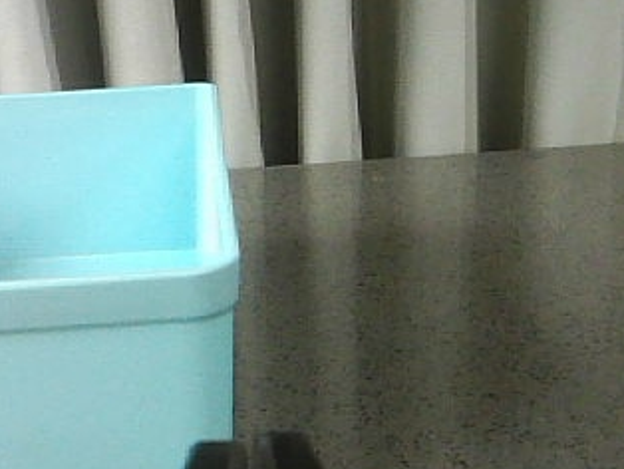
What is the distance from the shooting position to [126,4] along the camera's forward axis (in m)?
0.71

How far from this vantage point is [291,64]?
771 mm

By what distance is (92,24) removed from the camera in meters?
0.76

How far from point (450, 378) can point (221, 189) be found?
14.1 centimetres

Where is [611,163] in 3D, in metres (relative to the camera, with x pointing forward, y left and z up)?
(0.726, -0.218, 0.051)

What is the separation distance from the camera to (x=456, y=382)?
1.367 ft

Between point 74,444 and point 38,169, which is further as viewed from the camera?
point 38,169

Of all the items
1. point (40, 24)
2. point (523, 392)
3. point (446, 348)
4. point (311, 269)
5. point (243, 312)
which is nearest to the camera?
point (523, 392)

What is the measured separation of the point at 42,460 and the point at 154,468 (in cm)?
3.3

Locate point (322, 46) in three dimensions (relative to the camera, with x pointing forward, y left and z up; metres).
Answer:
(0.742, -0.008, 0.142)

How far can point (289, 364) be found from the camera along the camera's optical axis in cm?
43.9

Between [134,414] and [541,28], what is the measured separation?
21.82 inches

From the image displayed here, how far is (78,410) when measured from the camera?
0.914ft

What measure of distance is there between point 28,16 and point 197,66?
133 mm

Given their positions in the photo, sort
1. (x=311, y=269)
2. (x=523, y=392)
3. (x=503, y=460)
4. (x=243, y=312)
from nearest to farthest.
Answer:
1. (x=503, y=460)
2. (x=523, y=392)
3. (x=243, y=312)
4. (x=311, y=269)

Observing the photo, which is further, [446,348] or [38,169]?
[38,169]

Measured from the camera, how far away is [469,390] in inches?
16.17

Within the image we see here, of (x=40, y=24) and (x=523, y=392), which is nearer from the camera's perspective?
(x=523, y=392)

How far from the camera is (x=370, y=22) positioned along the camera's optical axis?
0.76 meters

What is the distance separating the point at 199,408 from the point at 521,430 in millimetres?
150

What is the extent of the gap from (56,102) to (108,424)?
0.32m

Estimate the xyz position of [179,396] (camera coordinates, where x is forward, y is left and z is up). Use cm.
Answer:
(28.0, 3.8, -4.7)

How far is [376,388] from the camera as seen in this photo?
41.5cm
